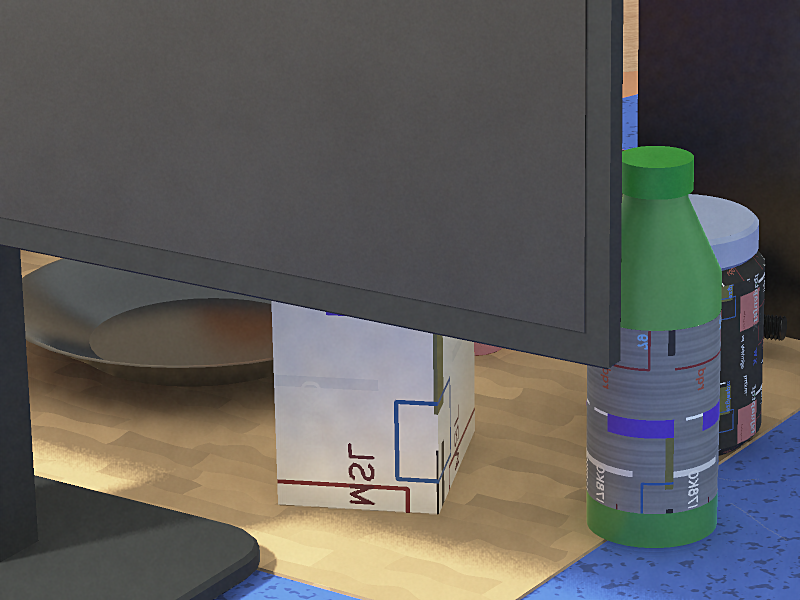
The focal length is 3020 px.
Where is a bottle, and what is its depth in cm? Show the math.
Location: (658, 368)
Edges: (650, 547), (658, 146)
Size in pixels = √((658 − 650)² + (547 − 146)²) = 401 px
Actual size ≈ 16.2 cm
Distance = focal length × actual size ÷ size in pixels = 3020 × 16.2 ÷ 401 = 122.0 cm
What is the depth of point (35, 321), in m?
1.44
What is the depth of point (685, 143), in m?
1.46
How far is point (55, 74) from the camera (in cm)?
109.1
